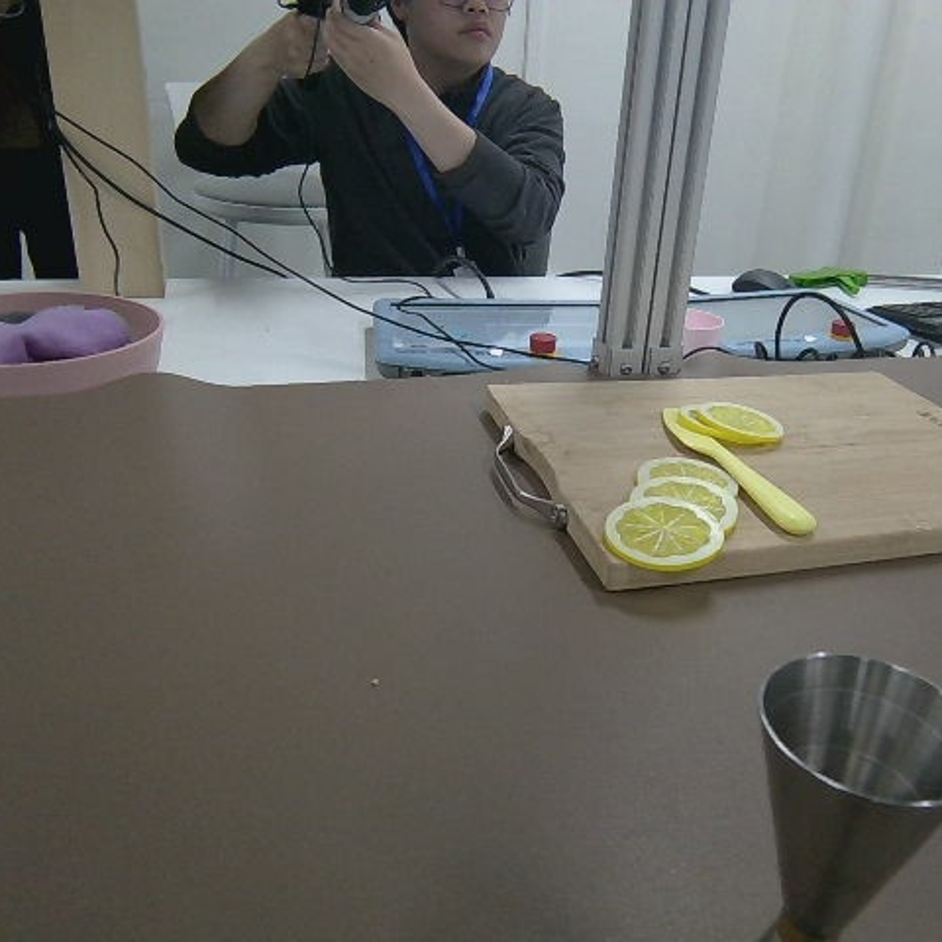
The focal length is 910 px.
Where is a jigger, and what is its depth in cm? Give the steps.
Location: (876, 754)
Opposite edges: (870, 660), (878, 889)
Apparent size = sqrt((878 - 870)^2 + (889 - 660)^2) = 229 px
Real size: about 4.9 cm
Distance from the camera = focal length * real size / apparent size = 910 * 4.9 / 229 = 19.5 cm
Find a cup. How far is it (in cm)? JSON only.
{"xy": [701, 328], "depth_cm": 93.8}
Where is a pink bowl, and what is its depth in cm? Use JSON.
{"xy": [52, 377], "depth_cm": 65.0}
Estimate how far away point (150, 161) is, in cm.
108.7
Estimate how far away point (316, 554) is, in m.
0.448
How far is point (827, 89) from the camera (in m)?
2.640
